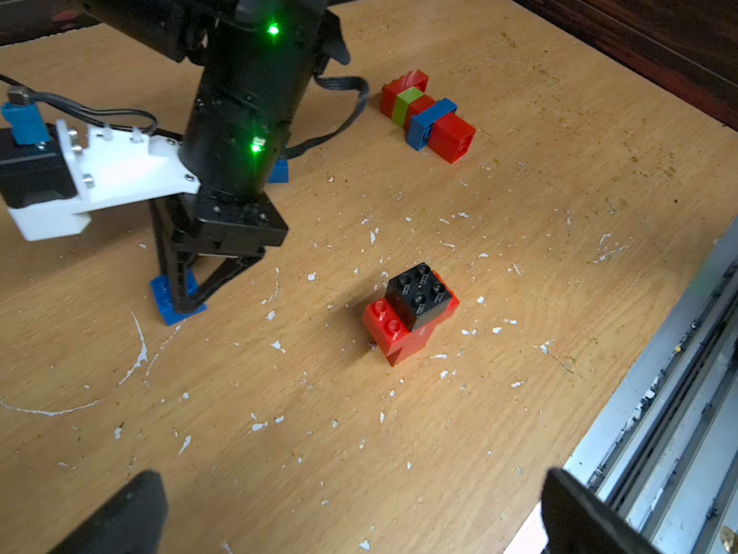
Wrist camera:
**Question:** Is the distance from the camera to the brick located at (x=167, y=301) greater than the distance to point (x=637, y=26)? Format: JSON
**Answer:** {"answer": false}

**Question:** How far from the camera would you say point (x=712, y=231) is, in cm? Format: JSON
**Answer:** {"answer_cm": 46.8}

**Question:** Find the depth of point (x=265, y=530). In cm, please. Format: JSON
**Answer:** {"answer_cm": 24.1}

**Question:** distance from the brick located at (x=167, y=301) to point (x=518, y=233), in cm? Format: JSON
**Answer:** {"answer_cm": 33.9}

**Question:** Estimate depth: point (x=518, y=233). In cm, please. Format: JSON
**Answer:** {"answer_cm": 41.3}

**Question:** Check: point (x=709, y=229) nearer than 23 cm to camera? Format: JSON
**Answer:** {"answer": false}

